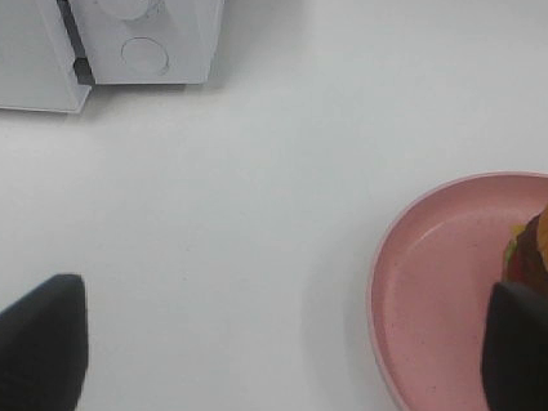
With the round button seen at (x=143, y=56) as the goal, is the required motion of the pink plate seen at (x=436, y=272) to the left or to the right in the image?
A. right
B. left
B
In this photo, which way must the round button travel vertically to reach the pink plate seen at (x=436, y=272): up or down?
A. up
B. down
B
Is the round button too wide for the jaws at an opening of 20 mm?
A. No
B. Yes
B
